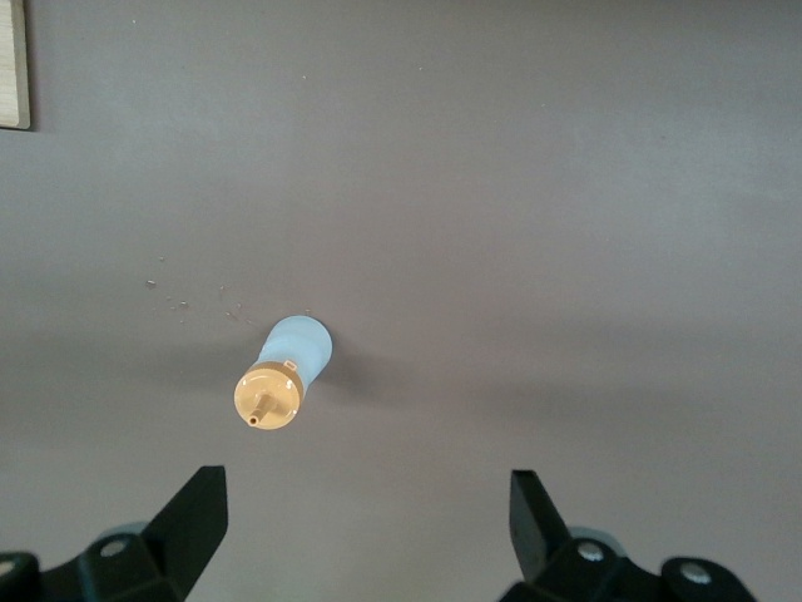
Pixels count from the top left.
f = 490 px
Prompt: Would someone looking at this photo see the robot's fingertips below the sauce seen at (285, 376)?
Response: Yes.

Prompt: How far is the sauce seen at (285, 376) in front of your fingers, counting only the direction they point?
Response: 0.224 meters or so.

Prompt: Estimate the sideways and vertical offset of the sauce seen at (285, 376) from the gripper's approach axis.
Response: It's 0.082 meters left and 0.025 meters down.

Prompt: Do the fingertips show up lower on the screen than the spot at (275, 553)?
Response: No.

